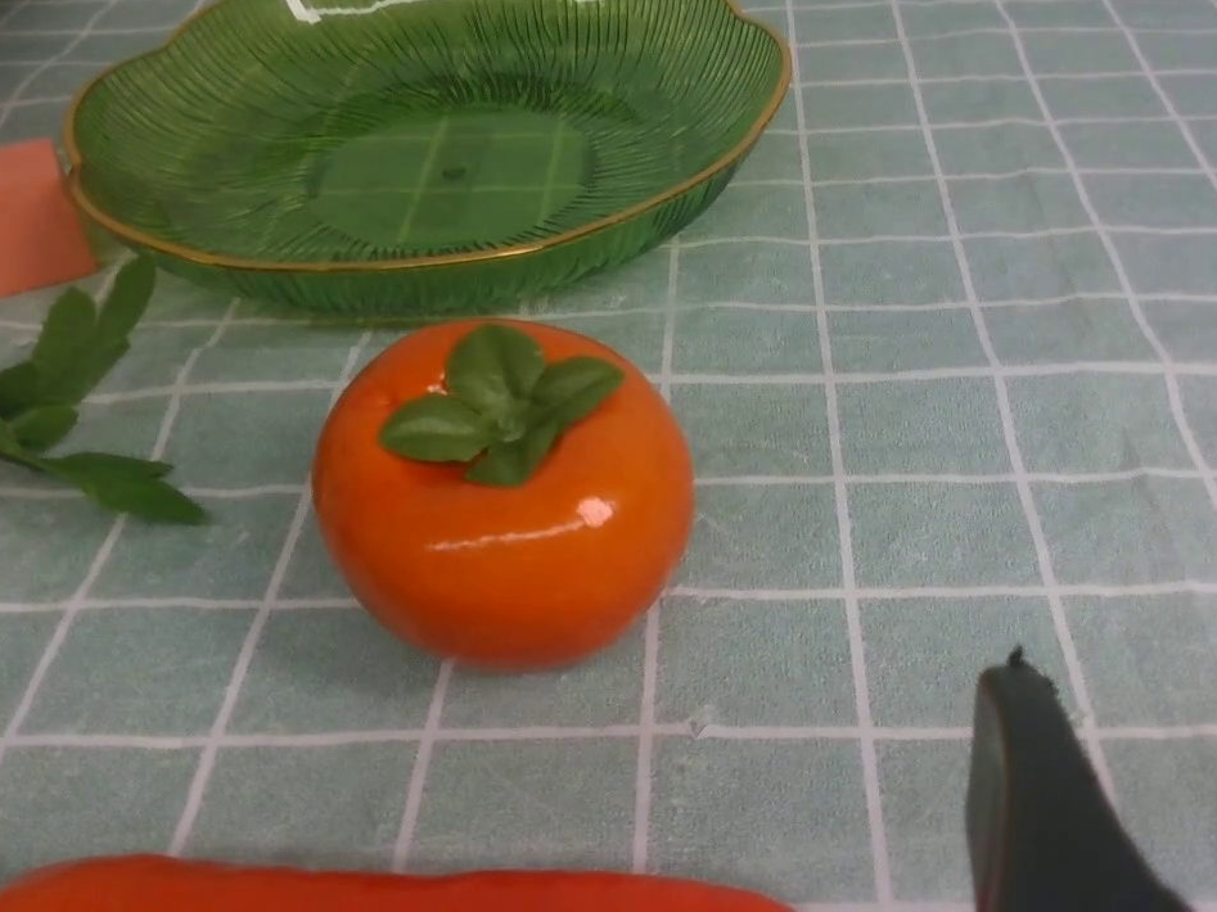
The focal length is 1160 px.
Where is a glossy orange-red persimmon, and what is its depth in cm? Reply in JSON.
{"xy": [499, 527], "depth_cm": 23.8}
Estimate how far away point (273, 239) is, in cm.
41.5
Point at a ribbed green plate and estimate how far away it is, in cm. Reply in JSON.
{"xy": [229, 116], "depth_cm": 45.4}
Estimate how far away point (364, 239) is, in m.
0.418
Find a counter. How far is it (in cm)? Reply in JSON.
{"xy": [1065, 371], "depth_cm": 34.4}
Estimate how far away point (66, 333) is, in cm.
34.3
